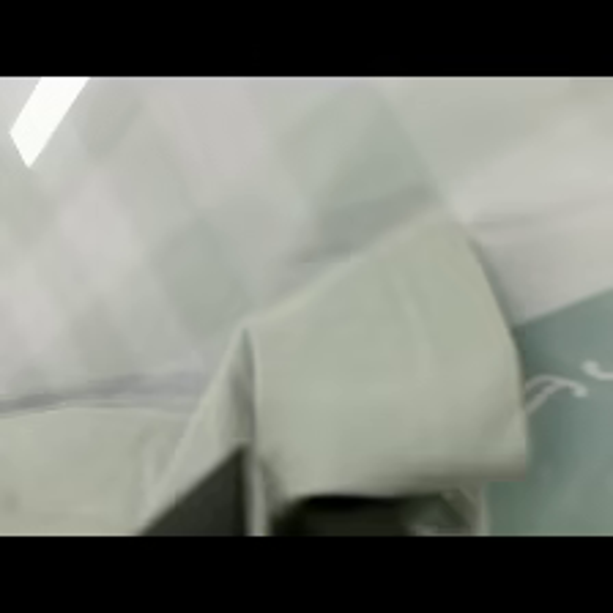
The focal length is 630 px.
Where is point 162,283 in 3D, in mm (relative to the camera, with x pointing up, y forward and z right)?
(23, 245, -40)

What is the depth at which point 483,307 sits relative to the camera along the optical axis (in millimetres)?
160

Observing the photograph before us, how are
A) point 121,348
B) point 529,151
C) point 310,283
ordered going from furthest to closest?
point 121,348 → point 310,283 → point 529,151

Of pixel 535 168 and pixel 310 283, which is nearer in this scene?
pixel 535 168

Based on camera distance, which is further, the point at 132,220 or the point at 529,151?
the point at 132,220

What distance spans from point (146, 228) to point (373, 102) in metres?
0.107

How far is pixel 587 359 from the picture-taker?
155 millimetres

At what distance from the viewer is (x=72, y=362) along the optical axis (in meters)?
0.306

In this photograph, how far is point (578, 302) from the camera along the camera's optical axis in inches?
5.97

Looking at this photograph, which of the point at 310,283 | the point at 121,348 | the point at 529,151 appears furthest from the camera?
the point at 121,348

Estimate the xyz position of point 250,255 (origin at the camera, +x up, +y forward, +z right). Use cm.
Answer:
(2.9, 21.3, -0.5)

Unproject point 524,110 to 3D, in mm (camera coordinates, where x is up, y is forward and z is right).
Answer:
(53, 145, 59)

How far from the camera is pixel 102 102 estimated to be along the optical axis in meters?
0.231

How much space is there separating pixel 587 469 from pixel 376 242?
0.271ft

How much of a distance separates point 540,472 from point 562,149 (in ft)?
0.280

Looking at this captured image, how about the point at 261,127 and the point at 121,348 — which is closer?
the point at 261,127

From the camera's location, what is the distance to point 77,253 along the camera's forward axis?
0.274m

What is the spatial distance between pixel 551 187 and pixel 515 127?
0.054ft

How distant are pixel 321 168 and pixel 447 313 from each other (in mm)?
57

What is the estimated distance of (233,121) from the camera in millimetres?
198

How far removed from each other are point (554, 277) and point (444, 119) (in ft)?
0.156

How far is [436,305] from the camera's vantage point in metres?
0.165

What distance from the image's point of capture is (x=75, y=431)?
299 mm
